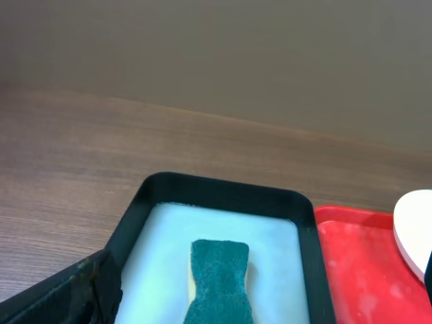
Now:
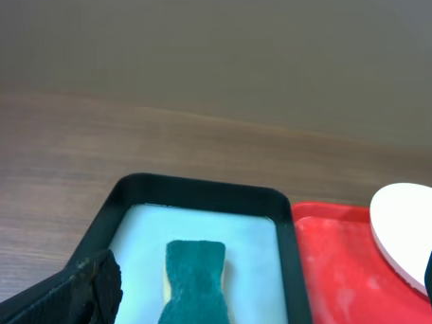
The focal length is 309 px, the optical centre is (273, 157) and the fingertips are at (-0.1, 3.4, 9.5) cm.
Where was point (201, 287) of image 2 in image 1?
[226, 286]
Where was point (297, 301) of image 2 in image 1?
[319, 305]
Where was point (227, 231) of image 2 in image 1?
[250, 232]
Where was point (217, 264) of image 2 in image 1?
[241, 265]
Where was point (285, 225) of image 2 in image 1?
[308, 228]
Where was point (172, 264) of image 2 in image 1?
[197, 263]
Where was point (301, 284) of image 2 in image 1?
[325, 288]
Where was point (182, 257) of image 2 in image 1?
[207, 256]
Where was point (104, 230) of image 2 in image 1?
[132, 227]
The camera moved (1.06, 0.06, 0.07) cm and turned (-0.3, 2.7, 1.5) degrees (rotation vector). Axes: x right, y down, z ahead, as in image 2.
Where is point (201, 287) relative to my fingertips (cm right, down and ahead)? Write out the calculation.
In image 1: (226, 286)
Lens distortion: small
With the camera's turn undone = (226, 286) rotated by (0.3, -2.7, -1.5) degrees = (215, 287)
Parallax in x = 215 - 201 = 14 px
Pixels from centre = 215 - 273 = -58 px
Depth = (focal length * move right - pixels from centre * move ahead) / parallax = (309 * 1.06 - (-58) * 0.07) / 14 = (327.54 - (-4.06)) / 14 = 331.6 / 14 = 23.7 cm
Right of the camera = (x - centre x) * depth / focal length = (201 - 273) * 23.7 / 309 = -5.5 cm
Down from the camera = (y - centre y) * depth / focal length = (287 - 157) * 23.7 / 309 = 10.0 cm
Offset = (right, down, depth) - fingertips = (-5.5, 10.0, 23.7) - (-0.1, 3.4, 9.5) = (-5.4, 6.6, 14.2) cm
Would closing now pinch that exact spot? no
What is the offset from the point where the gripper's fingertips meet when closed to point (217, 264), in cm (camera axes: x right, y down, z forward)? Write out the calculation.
In image 1: (241, 265)
Lens distortion: small
With the camera's turn undone = (241, 265) rotated by (0.3, -2.7, -1.5) degrees = (229, 265)
Parallax in x = 229 - 217 = 12 px
Pixels from centre = 229 - 273 = -44 px
Depth = (focal length * move right - pixels from centre * move ahead) / parallax = (309 * 1.06 - (-44) * 0.07) / 12 = (327.54 - (-3.08)) / 12 = 330.62 / 12 = 27.6 cm
Right of the camera: about -5.1 cm
Down from the camera: about 9.7 cm
Offset = (right, down, depth) - fingertips = (-5.1, 9.7, 27.6) - (-0.1, 3.4, 9.5) = (-5.0, 6.3, 18.1) cm
Would closing now pinch that exact spot? no
